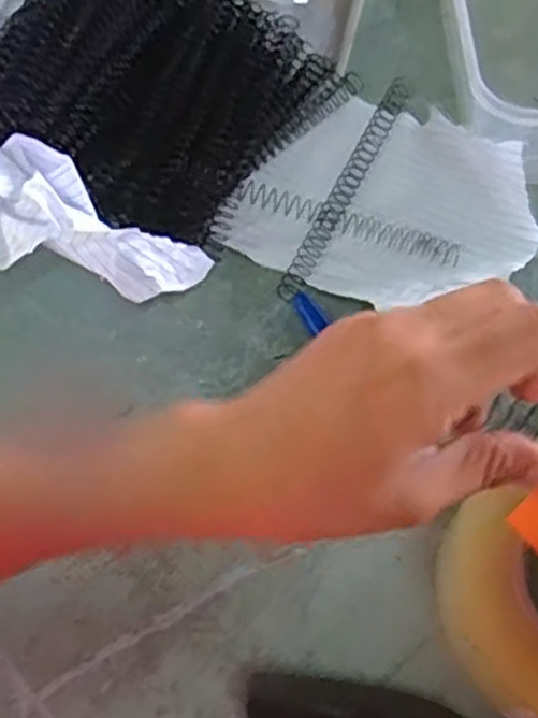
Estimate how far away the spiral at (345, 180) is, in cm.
43.6
